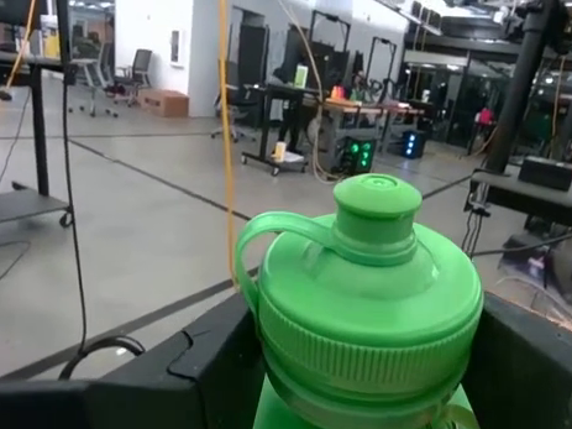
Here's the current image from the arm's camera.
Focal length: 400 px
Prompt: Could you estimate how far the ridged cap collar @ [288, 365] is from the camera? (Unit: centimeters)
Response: Maybe 7.7 cm.

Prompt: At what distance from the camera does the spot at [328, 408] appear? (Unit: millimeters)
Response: Maybe 74 mm.

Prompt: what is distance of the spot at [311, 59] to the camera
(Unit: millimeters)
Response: Somewhere near 4193 mm.

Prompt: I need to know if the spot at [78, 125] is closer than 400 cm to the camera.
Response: No.

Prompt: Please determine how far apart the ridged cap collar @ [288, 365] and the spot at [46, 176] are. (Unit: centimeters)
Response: About 300.4 cm, straight-line.

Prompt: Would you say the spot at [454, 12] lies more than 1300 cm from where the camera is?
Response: No.

